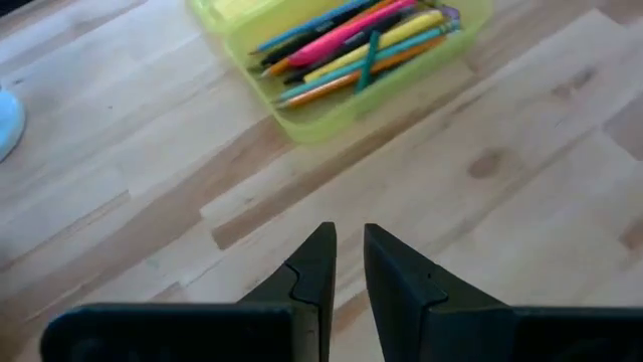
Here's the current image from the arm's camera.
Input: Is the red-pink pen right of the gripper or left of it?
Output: left
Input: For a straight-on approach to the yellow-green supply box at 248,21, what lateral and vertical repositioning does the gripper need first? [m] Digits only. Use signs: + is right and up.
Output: -0.093, +0.101
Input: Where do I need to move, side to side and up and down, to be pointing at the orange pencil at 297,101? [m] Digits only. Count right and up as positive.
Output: -0.035, +0.024
